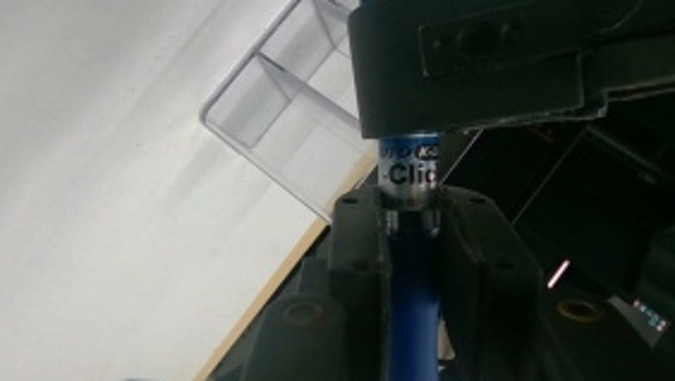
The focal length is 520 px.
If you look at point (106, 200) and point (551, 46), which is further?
point (106, 200)

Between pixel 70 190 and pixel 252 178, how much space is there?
125 millimetres

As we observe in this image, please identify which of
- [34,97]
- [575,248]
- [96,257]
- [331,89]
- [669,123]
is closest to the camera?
[34,97]

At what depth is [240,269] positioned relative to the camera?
1.288 ft

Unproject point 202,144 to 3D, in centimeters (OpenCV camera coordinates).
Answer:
(-6.8, -2.3, 26.8)

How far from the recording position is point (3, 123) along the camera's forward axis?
0.585 ft

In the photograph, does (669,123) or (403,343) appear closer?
(403,343)

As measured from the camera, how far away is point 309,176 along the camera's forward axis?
0.758ft

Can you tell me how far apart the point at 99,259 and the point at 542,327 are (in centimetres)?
24.0

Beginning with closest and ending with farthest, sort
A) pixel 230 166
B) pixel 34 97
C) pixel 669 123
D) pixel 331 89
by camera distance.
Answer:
pixel 34 97, pixel 230 166, pixel 331 89, pixel 669 123

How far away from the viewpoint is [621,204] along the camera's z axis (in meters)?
2.343

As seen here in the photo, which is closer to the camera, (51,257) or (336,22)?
(51,257)

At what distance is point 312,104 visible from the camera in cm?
24.1

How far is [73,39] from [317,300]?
0.507 ft

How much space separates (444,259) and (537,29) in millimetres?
40

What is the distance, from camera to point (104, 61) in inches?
7.68

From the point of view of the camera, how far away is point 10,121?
7.08 inches

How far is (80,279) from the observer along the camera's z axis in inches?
10.07

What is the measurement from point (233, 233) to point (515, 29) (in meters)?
0.295

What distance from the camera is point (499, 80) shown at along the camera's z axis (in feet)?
0.266

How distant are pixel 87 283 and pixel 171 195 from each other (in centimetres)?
5.9

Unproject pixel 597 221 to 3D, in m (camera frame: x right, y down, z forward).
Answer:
(1.177, 0.141, 2.293)

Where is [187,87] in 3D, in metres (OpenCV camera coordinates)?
(-0.067, -0.046, 0.237)
